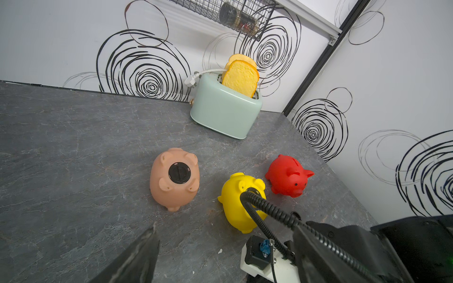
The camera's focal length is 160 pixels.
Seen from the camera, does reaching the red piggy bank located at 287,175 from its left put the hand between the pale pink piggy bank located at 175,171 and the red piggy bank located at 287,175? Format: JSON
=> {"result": "yes"}
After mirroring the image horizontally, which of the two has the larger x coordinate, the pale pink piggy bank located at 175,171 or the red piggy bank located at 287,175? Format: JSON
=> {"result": "the pale pink piggy bank"}
